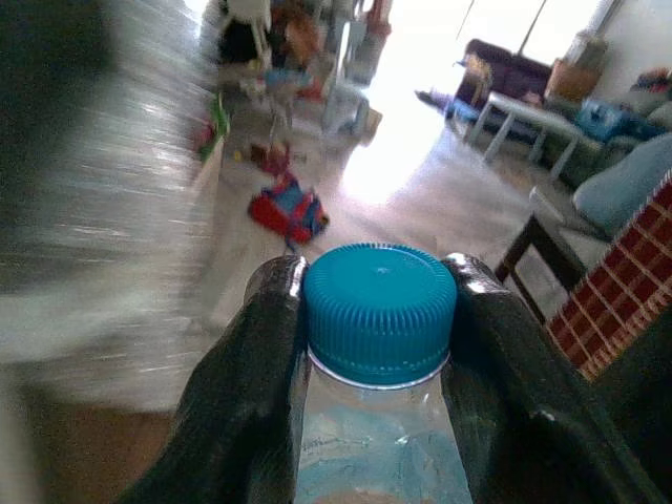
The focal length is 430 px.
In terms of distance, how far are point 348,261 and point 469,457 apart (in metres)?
0.04

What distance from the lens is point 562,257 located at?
111.5 centimetres

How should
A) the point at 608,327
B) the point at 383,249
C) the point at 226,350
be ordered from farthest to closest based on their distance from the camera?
the point at 608,327
the point at 383,249
the point at 226,350

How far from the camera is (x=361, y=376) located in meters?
0.07

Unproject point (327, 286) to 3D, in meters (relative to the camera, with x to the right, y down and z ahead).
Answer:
(-0.002, 0.007, 0.080)

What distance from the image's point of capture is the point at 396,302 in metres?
0.07

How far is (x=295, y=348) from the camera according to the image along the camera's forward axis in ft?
0.22

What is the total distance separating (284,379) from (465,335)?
3.3 centimetres

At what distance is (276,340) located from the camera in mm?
65

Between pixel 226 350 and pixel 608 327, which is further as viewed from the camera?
pixel 608 327

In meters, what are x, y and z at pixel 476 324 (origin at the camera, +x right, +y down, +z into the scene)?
(0.023, 0.013, 0.070)

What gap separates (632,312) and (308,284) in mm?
883

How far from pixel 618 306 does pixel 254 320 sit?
913mm

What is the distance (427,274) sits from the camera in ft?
0.27

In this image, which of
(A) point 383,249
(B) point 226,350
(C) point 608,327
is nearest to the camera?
(B) point 226,350

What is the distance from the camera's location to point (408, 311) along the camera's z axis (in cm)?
7.2

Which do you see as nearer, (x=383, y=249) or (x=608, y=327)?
(x=383, y=249)

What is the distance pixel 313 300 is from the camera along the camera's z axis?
0.255 feet

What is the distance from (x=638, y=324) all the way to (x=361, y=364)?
873 mm

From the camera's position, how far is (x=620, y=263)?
32.22 inches

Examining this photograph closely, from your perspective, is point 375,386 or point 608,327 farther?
point 608,327

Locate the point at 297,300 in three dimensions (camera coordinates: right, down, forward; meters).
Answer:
(-0.007, 0.010, 0.076)

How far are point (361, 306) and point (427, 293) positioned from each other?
13mm
